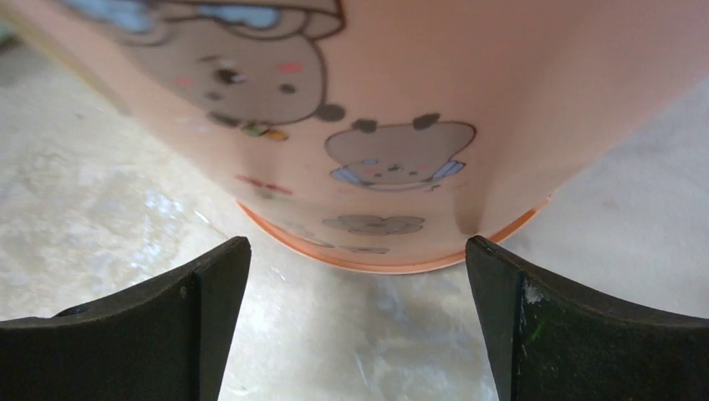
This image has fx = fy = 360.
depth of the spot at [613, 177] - 9 inches
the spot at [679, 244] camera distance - 8 inches
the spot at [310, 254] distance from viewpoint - 8 inches
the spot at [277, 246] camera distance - 9 inches
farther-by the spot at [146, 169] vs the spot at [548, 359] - 6 inches
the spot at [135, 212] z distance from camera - 9 inches
